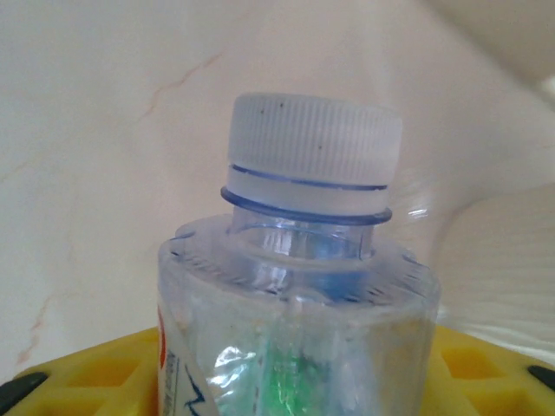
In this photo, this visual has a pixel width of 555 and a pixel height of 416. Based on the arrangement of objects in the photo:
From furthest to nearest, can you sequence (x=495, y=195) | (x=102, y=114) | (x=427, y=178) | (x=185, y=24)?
(x=495, y=195) > (x=427, y=178) > (x=185, y=24) > (x=102, y=114)

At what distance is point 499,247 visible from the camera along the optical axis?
299 mm

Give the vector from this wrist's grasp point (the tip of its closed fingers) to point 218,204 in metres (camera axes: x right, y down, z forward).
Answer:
(-0.054, -0.038, 0.207)

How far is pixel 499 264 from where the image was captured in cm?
29.2

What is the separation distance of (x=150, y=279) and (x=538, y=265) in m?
0.303

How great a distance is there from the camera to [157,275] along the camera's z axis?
0.276 m

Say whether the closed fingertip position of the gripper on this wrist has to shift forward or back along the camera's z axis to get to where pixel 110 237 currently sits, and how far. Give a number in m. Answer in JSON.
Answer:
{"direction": "forward", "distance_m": 0.174}

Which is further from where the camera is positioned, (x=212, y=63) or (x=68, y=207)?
(x=212, y=63)

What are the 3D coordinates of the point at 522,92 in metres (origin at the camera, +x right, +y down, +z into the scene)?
(0.336, -0.159, 0.464)

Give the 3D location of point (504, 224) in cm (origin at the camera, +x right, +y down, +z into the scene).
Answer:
(20.8, 1.5, 31.0)

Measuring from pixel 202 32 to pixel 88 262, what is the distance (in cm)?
22.8

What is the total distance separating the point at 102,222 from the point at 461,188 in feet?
1.246

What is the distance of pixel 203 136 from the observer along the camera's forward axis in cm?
30.5

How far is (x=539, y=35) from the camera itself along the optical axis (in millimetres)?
432

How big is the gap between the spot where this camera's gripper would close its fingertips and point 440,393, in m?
0.044

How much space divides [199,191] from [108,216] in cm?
7.5

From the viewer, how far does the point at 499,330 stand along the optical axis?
28.3 centimetres

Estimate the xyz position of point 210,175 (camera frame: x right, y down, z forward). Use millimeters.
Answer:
(-60, -28, 302)

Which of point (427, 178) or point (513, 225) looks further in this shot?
point (427, 178)

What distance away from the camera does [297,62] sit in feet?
1.148

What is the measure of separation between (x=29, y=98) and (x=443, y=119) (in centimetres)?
41.8

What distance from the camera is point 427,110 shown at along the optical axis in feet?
1.312

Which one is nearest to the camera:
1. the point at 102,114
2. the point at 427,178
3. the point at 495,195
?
the point at 102,114

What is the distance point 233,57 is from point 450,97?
0.886 feet

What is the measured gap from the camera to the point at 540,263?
0.258 metres

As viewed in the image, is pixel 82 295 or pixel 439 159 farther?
pixel 439 159

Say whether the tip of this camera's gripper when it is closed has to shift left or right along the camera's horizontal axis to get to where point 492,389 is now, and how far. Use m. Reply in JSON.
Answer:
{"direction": "right", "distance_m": 0.035}
